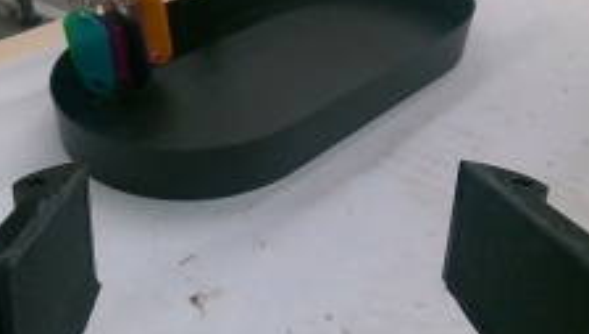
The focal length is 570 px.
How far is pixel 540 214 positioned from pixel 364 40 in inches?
13.06

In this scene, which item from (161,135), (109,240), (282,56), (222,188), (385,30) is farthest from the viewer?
(385,30)

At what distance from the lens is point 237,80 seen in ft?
1.175

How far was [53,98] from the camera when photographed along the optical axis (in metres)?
0.279

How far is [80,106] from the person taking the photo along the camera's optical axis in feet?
1.044

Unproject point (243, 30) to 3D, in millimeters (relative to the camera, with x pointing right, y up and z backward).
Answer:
(-38, 98, -413)

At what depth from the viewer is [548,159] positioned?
0.308 m

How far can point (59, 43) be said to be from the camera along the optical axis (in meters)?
0.394

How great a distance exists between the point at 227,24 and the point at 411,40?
129mm

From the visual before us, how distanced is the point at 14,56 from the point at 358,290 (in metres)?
0.291

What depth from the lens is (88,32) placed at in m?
0.294

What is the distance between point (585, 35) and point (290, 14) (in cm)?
20.5

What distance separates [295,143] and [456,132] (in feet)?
0.321

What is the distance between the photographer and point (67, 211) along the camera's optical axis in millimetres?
89

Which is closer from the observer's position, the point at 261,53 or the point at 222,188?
the point at 222,188

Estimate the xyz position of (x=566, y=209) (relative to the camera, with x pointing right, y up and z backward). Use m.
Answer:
(0.123, -0.020, -0.278)

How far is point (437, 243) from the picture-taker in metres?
0.255

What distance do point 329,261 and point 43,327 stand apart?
0.567ft

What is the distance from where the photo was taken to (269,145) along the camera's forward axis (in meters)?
0.266

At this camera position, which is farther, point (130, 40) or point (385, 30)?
point (385, 30)

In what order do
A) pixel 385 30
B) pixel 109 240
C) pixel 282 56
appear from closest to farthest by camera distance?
pixel 109 240 → pixel 282 56 → pixel 385 30

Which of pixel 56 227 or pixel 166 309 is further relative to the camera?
pixel 166 309

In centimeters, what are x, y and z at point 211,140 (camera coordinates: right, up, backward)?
(-4.5, 1.4, -30.5)
